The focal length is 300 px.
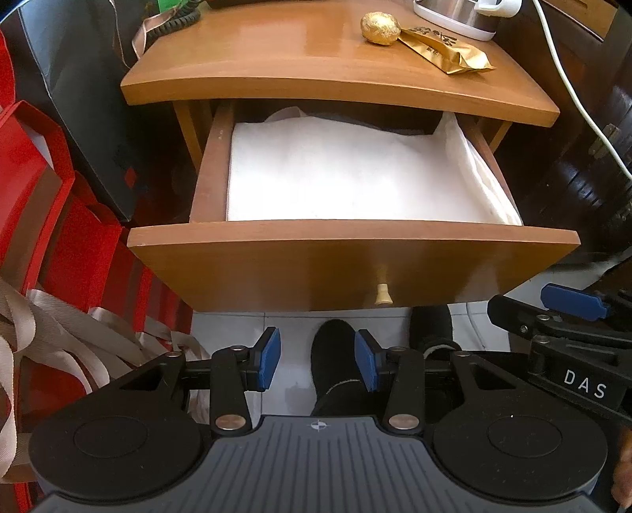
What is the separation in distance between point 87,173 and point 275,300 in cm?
23.2

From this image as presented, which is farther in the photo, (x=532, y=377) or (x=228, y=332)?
(x=228, y=332)

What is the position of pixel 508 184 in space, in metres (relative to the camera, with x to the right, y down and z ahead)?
(0.297, -0.128, 0.378)

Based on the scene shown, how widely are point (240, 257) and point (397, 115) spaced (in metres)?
0.31

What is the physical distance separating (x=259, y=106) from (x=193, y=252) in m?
0.25

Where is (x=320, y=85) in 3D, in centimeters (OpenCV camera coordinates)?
(0.2, -14.2, 20.2)

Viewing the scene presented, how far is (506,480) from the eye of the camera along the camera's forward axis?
0.04 metres

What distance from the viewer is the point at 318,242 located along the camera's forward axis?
0.17 m

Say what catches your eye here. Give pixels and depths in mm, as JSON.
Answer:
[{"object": "small pale knob", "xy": [382, 294], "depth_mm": 260}, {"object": "gold packet", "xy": [446, 49], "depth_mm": 192}, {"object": "gold foil ball", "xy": [380, 27], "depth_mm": 198}]

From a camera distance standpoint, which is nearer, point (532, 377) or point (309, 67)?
point (532, 377)

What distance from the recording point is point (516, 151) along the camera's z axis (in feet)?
1.12

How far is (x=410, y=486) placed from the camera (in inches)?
1.60

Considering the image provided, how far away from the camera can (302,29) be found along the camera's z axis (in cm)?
23.1

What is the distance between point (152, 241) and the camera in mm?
161

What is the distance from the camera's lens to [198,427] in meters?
0.06

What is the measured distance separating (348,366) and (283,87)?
1.392 ft

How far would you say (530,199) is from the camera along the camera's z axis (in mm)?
345
